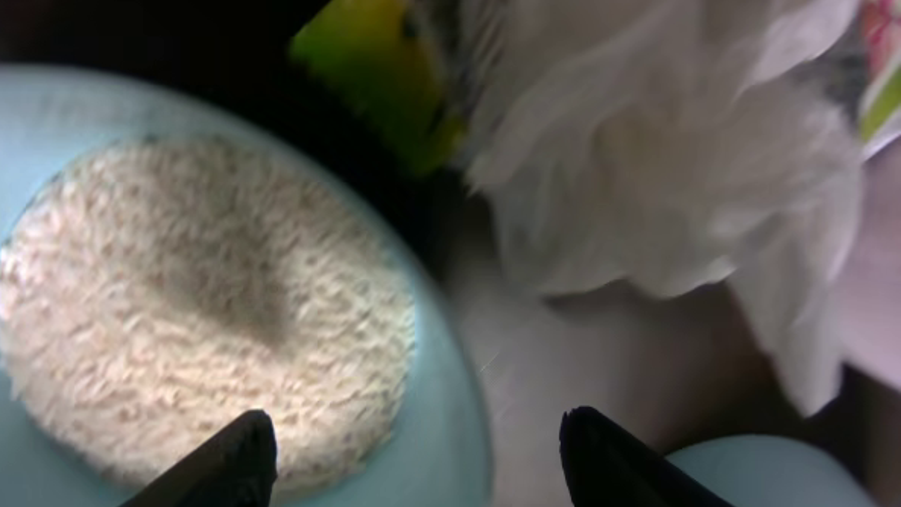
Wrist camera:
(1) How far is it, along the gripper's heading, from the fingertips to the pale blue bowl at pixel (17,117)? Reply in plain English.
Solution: For the fingertips to be even with the pale blue bowl at pixel (17,117), the arm must advance 1.7 cm.
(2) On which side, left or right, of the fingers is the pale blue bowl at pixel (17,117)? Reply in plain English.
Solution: The pale blue bowl at pixel (17,117) is positioned to the gripper's left.
